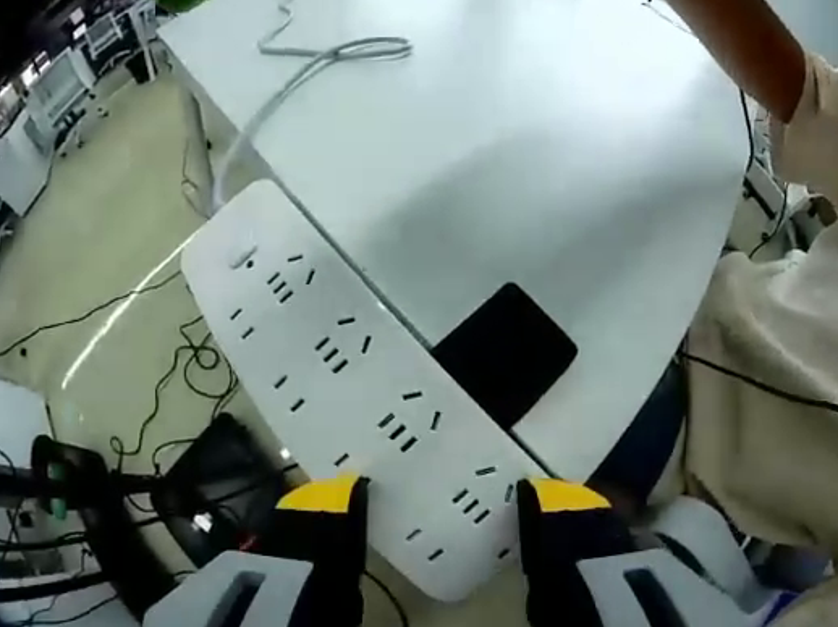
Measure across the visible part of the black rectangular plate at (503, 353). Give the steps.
Actual span ~ 5.0 cm
Edges: (469, 315), (546, 392)
Span in the image = sqrt((546 - 469)**2 + (392 - 315)**2) = 109 px
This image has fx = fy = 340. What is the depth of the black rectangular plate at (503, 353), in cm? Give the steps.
Distance from the camera = focal length * actual span / span in the image = 340 * 5.0 / 109 = 15.6 cm
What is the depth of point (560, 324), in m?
0.16
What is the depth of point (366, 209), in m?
0.18
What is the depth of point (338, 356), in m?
0.14
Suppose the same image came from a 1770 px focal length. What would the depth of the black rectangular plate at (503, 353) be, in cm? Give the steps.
Distance from the camera = focal length * actual span / span in the image = 1770 * 5.0 / 109 = 81.2 cm
